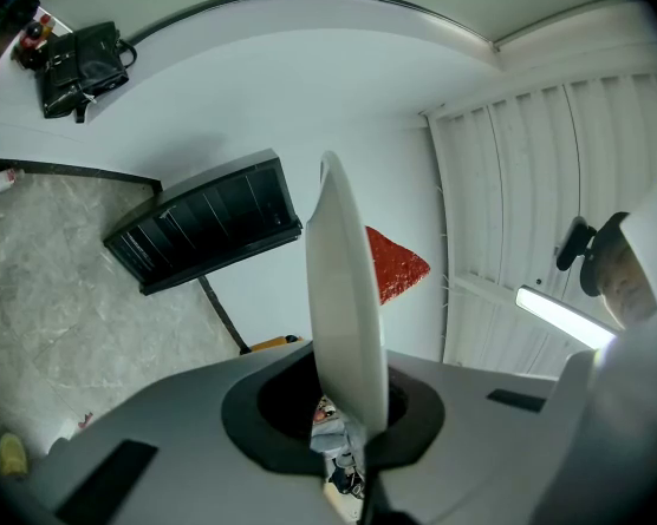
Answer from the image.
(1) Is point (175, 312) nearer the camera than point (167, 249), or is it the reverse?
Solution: Point (167, 249)
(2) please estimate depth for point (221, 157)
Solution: Around 114.1 cm
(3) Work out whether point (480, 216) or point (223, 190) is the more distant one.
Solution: Point (480, 216)
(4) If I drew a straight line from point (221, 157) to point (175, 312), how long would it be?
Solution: Around 123.1 cm
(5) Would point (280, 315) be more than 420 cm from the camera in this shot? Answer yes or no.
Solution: No
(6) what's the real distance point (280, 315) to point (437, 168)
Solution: Around 253.0 cm
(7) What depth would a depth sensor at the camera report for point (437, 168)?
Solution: Around 181.0 cm
